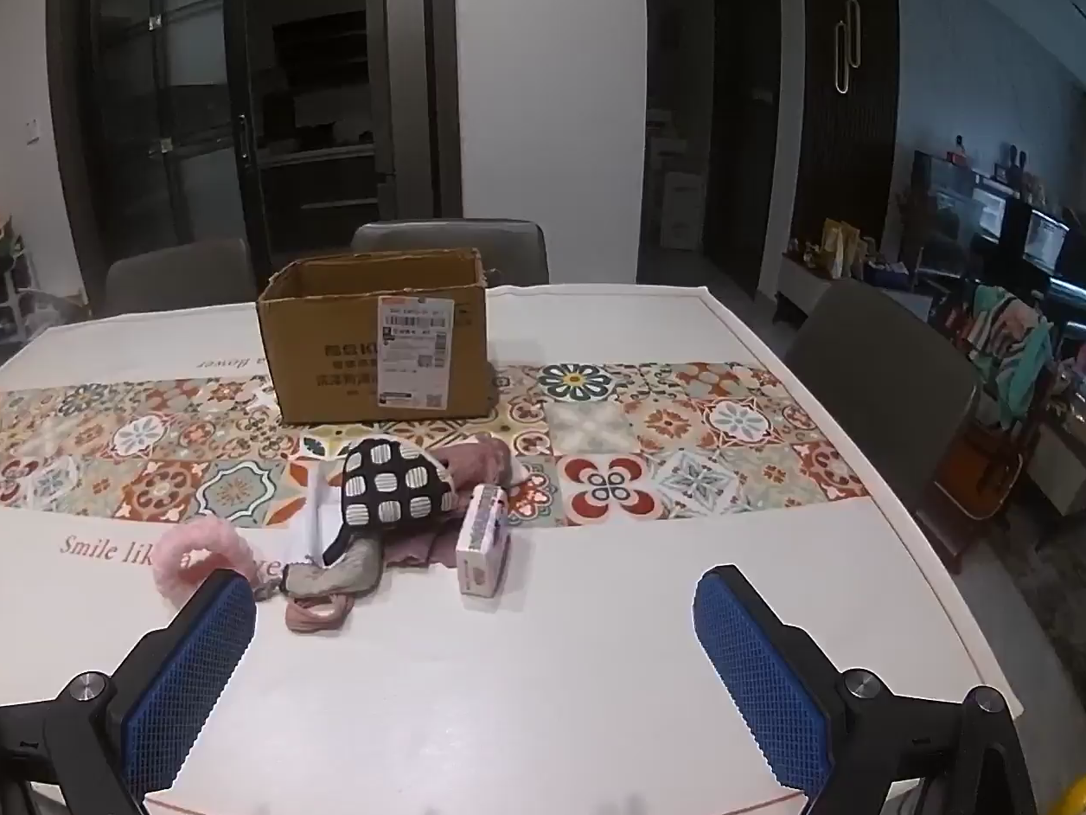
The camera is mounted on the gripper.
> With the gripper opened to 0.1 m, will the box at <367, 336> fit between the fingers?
No.
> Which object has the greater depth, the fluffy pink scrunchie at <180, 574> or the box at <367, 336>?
The box.
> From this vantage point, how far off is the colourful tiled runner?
0.543 m.
